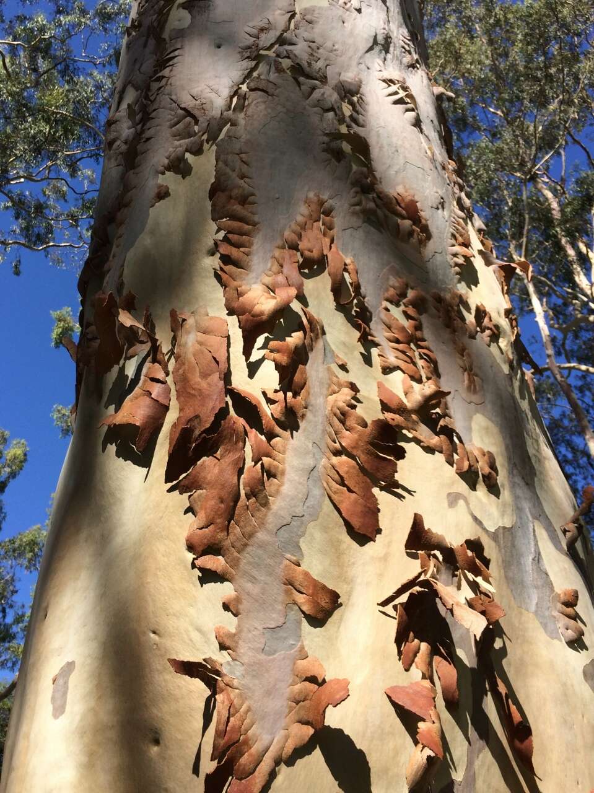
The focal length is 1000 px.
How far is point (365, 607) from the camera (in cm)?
128.3
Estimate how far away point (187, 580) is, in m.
1.237
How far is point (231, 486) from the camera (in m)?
1.281
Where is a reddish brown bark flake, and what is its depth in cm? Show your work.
Location: (195, 384)
Edges: (179, 476), (204, 316)
Size in pixels = √((204 - 179)² + (476 - 316)²) = 162 px
True size ≈ 22.0 cm
Distance from the camera = focal length × true size / size in pixels = 1000 × 22.0 / 162 = 135.8 cm
